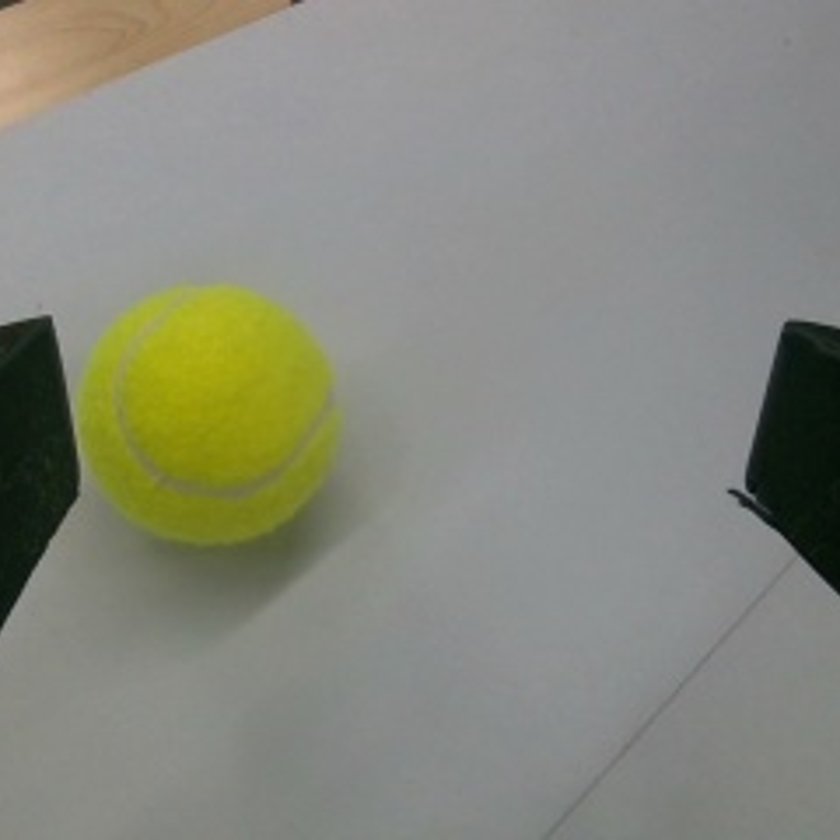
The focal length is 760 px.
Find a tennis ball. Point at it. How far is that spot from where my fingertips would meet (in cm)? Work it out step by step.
Where the fingertips would meet: at (396, 387), depth ≈ 10.8 cm
Tennis ball: at (211, 421), depth ≈ 16.7 cm
Ahead = object depth - fingertip depth = 16.7 - 10.8 = 5.9 cm
Right of the fingertips ≈ -3.8 cm
Down from the fingertips ≈ 0.5 cm
Total distance = √(ahead² + right² + down²) = √(5.9² + (-3.8)² + 0.5²) = 7.0 cm
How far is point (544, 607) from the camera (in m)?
0.21
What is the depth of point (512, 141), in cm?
30.7
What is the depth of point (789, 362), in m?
0.09
